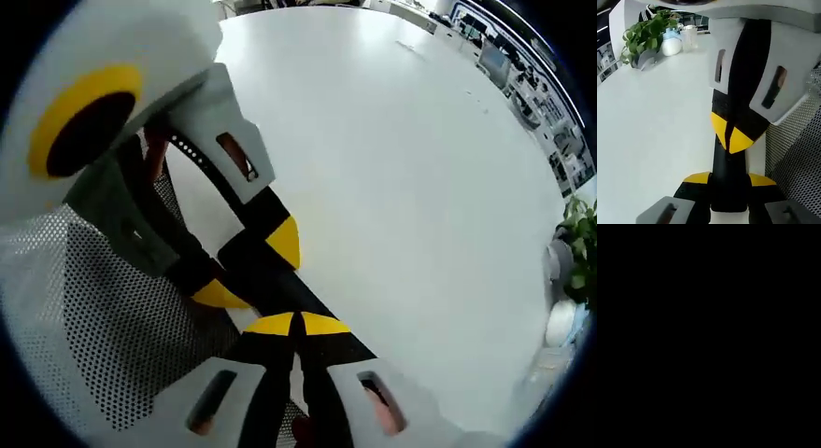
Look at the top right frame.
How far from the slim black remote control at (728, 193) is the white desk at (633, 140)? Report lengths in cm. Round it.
19 centimeters

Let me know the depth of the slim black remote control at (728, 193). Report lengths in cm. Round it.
9 centimeters

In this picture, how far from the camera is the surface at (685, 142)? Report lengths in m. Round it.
0.17 meters

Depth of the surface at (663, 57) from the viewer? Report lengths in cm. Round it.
52 centimeters

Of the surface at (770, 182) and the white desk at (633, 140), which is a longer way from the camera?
The white desk at (633, 140)

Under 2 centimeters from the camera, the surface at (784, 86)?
No

